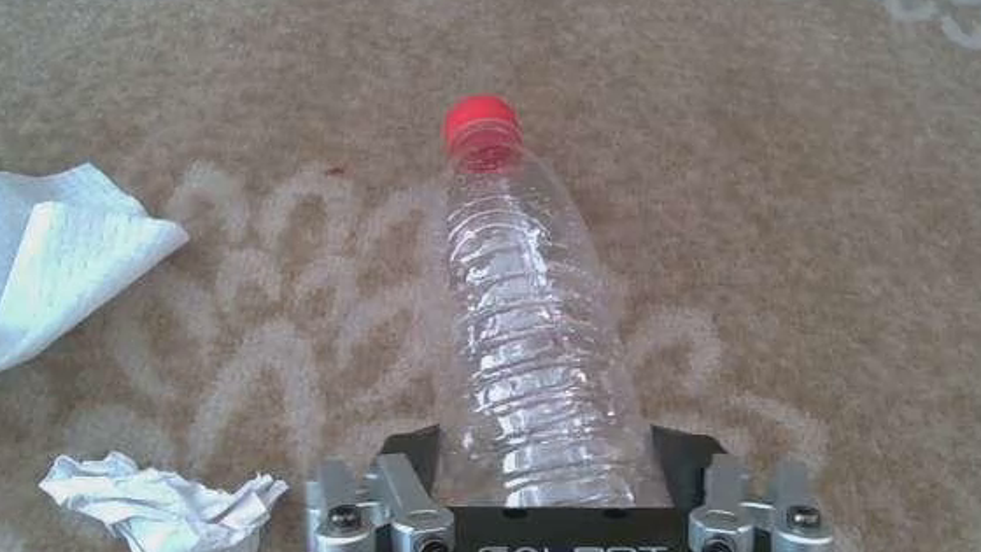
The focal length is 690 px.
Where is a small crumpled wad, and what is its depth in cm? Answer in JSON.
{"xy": [158, 503], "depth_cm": 19.4}
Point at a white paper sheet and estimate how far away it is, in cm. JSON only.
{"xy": [44, 277], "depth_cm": 23.2}
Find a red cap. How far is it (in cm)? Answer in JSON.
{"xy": [480, 118], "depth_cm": 29.4}
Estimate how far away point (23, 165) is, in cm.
29.0
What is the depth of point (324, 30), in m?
0.38
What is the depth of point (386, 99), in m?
0.35
